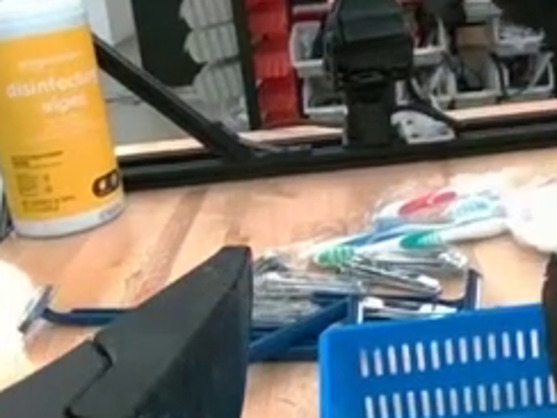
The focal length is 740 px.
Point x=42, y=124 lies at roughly 65.6 centimetres from the camera.
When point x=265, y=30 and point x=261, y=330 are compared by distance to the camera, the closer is point x=261, y=330.
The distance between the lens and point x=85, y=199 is 69.2 centimetres.
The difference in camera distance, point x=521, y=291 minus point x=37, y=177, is -19.1 centimetres.
